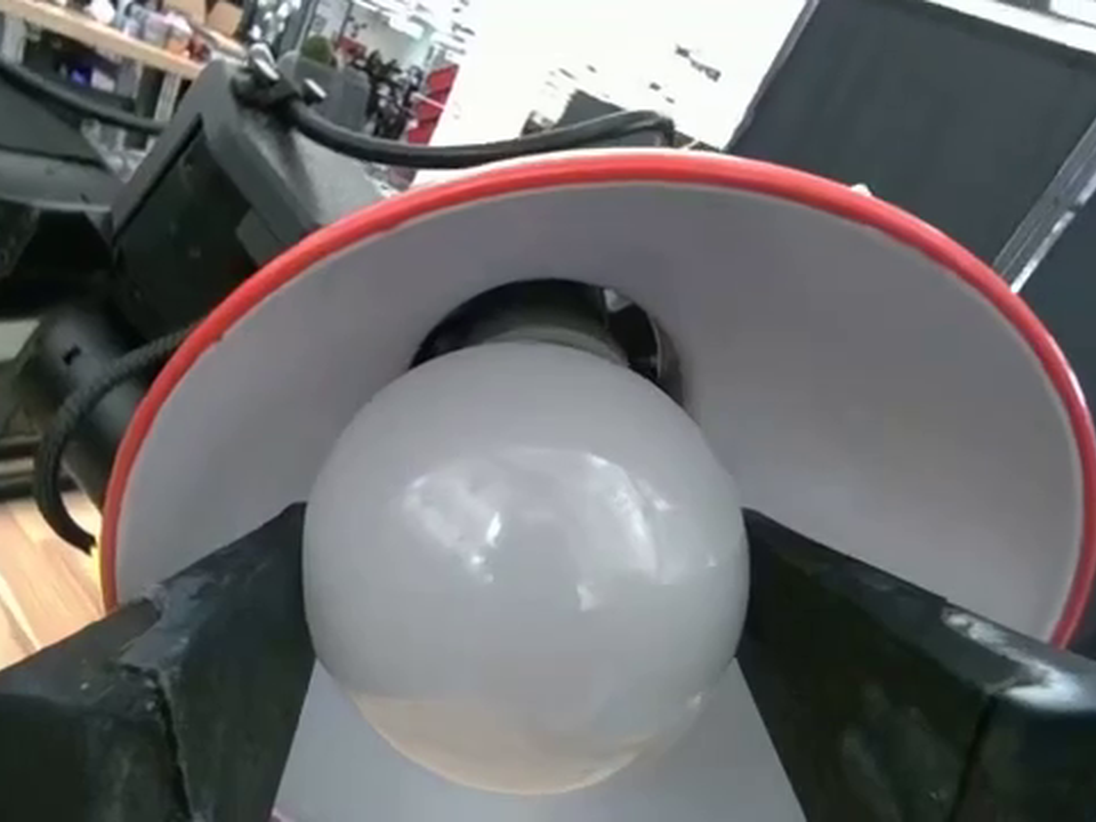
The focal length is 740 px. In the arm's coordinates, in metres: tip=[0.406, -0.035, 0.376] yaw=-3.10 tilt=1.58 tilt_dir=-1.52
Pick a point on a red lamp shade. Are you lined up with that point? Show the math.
Red lamp shade: pixel (903, 364)
Where the gripper would land, going straight down: (524, 540)
Offset right in the image ≈ 0.038 m
Offset up in the image ≈ 0.003 m
Image right, in the arm's axes = (cos(yaw), sin(yaw)) = (cos(-3.10), sin(-3.10)) = (-0.999, -0.042)
Image up, in the arm's axes = (-sin(yaw), cos(yaw)) = (0.042, -0.999)
Move = offset right × image right + offset up × image up = 0.038 × (-0.999, -0.042) + 0.003 × (0.042, -0.999) = (-0.038, -0.005) m
New position = tip + move = (0.406, -0.035) + (-0.038, -0.005) = (0.368, -0.040) m
Length of the move = √((-0.038)² + (-0.005)²) = 0.038 m
Lined up (within 0.02 m)? 0.038 ≥ 0.02, so no
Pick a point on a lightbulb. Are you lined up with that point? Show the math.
Lightbulb: pixel (519, 578)
Where the gripper would land, going straight down: (524, 540)
Offset right in the image ≈ -0.006 m
Offset up in the image ≈ -0.026 m
Image right, in the arm's axes = (cos(yaw), sin(yaw)) = (cos(-3.10), sin(-3.10)) = (-0.999, -0.042)
Image up, in the arm's axes = (-sin(yaw), cos(yaw)) = (0.042, -0.999)
Move = offset right × image right + offset up × image up = -0.006 × (-0.999, -0.042) + (-0.026) × (0.042, -0.999) = (0.005, 0.026) m
New position = tip + move = (0.406, -0.035) + (0.005, 0.026) = (0.411, -0.009) m
Length of the move = √(0.005² + 0.026²) = 0.026 m
Lined up (within 0.02 m)? 0.026 ≥ 0.02, so no
